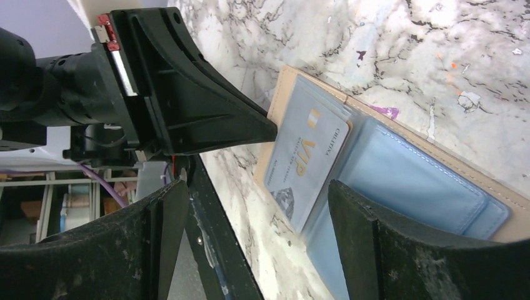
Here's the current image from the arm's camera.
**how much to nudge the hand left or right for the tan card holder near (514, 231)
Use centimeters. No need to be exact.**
9 centimeters to the right

